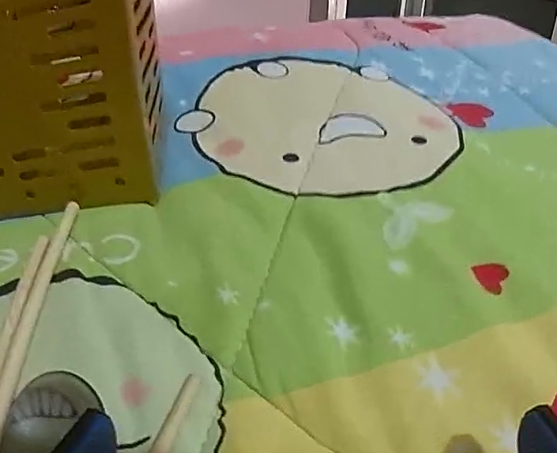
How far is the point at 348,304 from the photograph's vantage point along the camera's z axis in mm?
161

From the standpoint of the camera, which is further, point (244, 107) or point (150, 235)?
point (244, 107)

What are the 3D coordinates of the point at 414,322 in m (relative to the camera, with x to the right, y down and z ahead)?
(0.044, 0.031, 0.153)

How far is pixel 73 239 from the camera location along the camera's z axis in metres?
0.20

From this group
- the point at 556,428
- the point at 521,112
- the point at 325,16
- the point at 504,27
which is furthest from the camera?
the point at 325,16

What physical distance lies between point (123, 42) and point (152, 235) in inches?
3.08

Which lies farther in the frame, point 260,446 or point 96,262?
point 96,262

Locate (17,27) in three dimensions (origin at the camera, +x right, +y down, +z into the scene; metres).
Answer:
(-0.101, -0.078, 0.157)

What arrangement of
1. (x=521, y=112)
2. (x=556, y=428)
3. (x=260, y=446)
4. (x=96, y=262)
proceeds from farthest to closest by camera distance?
(x=521, y=112), (x=96, y=262), (x=260, y=446), (x=556, y=428)

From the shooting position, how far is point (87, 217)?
20.7cm

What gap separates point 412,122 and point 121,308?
174 millimetres

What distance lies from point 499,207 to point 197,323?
0.437 feet

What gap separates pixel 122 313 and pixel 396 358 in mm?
94

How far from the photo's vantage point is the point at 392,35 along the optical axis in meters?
0.35

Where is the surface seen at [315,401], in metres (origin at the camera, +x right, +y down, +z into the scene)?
(0.010, 0.051, 0.135)

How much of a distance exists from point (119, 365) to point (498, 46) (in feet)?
1.16

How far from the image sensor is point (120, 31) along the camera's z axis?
0.17m

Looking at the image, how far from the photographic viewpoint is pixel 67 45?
167 mm

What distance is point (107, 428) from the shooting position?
10.5 centimetres

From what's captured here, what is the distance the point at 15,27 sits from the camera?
0.16 m

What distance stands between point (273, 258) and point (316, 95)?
12.8 centimetres

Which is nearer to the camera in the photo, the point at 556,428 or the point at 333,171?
the point at 556,428

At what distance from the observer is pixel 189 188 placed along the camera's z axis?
0.714ft
